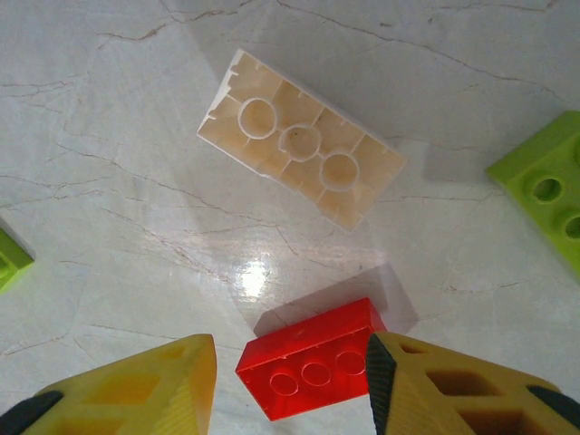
[request] If the frame were rotated by two half-turns, where would the red lego @ 313,358 sit relative to the green lego @ 548,195, left or right?
[reply] left
[request] Relative to the gripper in the camera image, which side does the green lego @ 548,195 leave unoccupied, left or right?
[reply] left
